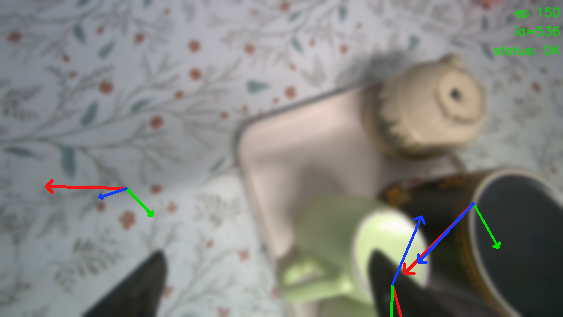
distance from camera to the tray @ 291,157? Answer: Estimated at 25.7 cm.
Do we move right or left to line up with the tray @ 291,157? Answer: My answer: right.
